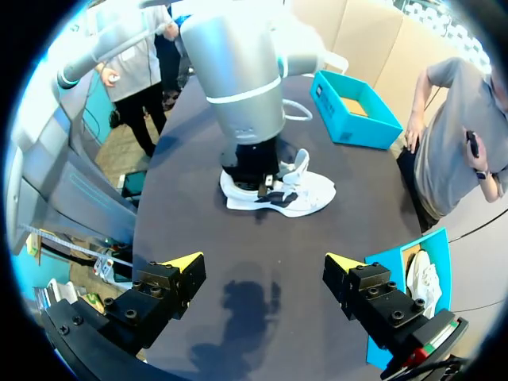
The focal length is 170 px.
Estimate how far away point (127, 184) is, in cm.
85.0
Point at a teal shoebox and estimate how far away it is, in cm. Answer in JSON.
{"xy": [376, 130], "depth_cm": 48.3}
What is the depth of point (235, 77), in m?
0.140
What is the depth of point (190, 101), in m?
0.616
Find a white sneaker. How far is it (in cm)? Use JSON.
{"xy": [304, 192], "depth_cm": 38.3}
